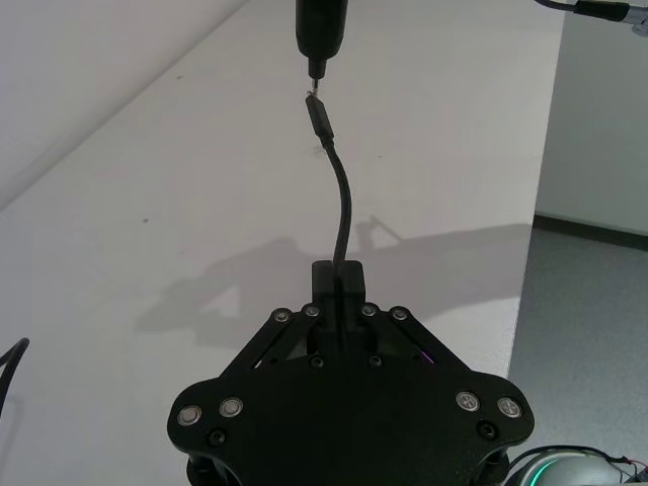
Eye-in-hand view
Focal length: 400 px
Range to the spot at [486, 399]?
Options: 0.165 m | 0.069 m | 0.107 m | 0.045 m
0.107 m

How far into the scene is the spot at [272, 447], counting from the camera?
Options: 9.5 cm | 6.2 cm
9.5 cm

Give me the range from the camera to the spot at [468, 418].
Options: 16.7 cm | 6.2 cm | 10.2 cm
10.2 cm

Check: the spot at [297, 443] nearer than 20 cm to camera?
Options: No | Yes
Yes

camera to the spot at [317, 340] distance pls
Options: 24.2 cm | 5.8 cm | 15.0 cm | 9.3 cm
15.0 cm

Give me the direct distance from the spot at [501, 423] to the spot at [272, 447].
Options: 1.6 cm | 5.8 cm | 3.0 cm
5.8 cm

